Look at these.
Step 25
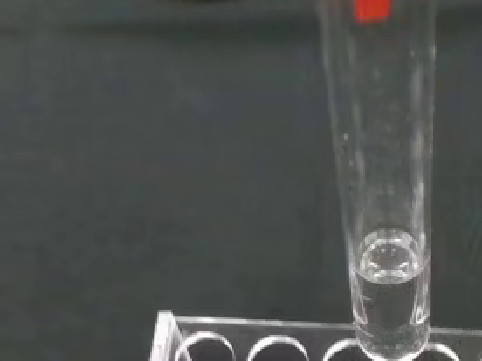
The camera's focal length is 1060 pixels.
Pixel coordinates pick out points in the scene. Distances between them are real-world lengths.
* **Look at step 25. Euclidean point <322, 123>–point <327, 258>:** 7 cm.
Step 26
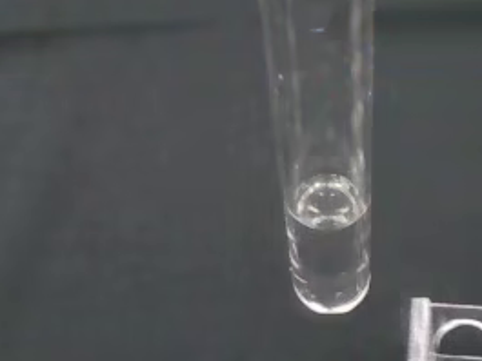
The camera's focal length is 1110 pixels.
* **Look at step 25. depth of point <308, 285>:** 44 cm.
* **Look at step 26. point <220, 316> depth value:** 47 cm.
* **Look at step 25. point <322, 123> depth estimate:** 49 cm.
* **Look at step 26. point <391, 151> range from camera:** 50 cm.
